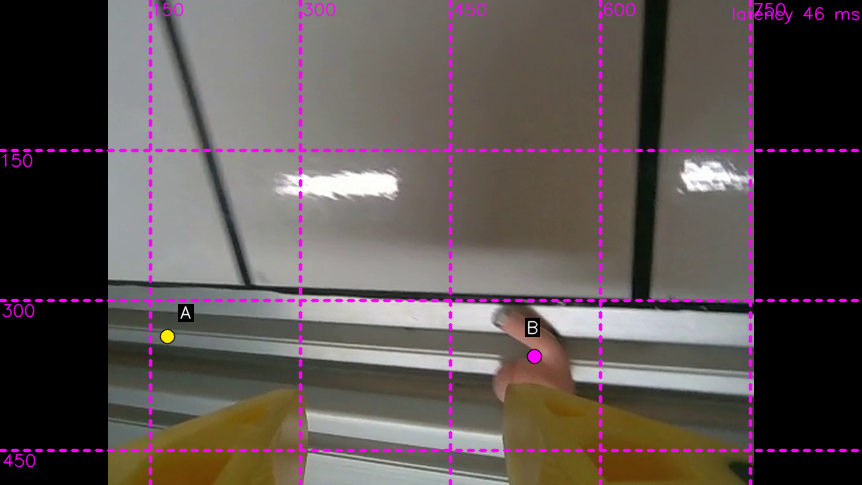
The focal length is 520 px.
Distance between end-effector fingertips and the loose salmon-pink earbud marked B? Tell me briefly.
Close to 57 millimetres.
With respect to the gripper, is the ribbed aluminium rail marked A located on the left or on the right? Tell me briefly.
From what I can see, left.
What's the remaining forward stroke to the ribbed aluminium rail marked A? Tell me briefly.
About 78 millimetres, forward only.
